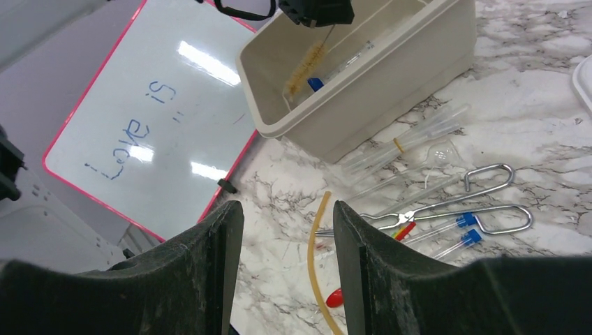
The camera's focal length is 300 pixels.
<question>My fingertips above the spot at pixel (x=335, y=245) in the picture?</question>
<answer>yes</answer>
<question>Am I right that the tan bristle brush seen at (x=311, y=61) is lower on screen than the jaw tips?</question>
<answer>no</answer>
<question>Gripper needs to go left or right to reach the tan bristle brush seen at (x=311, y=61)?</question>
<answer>right</answer>
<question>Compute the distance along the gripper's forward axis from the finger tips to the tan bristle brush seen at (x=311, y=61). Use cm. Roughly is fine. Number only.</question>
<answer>38</answer>
